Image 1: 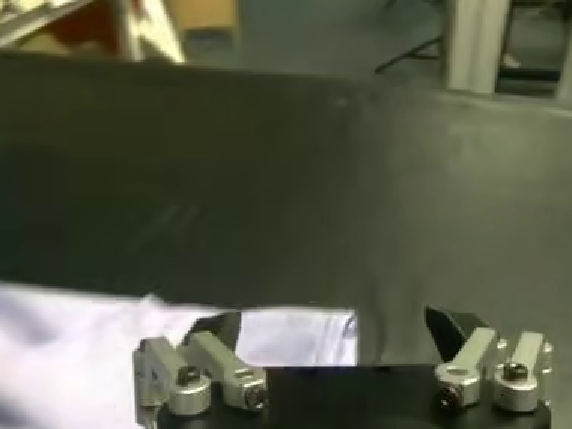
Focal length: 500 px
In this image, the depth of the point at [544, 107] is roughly 48.5 cm.
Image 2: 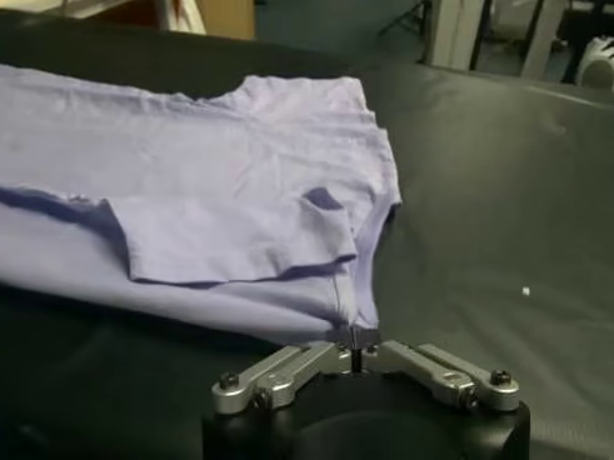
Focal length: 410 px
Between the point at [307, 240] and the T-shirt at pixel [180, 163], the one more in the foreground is the point at [307, 240].
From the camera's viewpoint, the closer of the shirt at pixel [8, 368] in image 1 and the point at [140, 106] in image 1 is the shirt at pixel [8, 368] in image 1.
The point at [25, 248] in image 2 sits 30.3 cm from the camera.
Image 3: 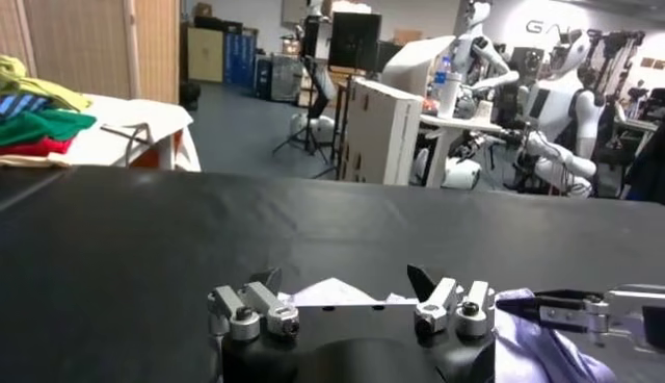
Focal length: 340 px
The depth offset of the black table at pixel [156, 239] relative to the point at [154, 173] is -16.4 cm.
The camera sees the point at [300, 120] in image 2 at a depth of 43.1 cm.
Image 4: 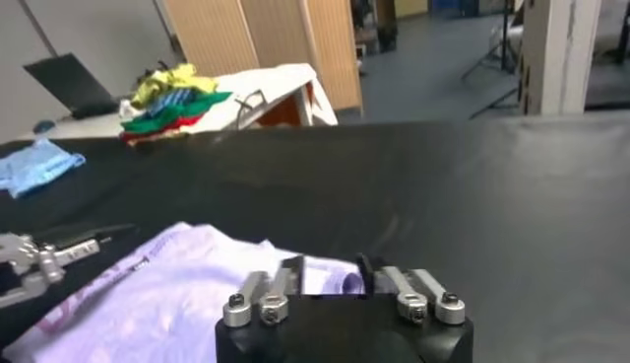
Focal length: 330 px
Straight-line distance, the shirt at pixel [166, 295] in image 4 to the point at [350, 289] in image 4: 16.1 cm.
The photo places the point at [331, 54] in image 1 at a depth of 257.0 cm.
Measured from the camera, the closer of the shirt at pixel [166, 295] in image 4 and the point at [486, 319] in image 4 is the point at [486, 319] in image 4.
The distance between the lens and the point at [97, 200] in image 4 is 60.4 cm.
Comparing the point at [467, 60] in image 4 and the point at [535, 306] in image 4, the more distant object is the point at [467, 60] in image 4.
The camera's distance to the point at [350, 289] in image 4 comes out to 25.0 cm.
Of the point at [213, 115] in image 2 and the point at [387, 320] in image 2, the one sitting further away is the point at [213, 115] in image 2.
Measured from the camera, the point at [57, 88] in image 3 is 63.8 cm away.
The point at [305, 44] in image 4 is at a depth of 209.9 cm.
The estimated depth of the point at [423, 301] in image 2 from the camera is 28.0 cm.
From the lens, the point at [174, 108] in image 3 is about 104.2 cm away.
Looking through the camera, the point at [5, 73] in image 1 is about 63.6 cm away.
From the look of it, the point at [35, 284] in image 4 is 22.9 cm from the camera.
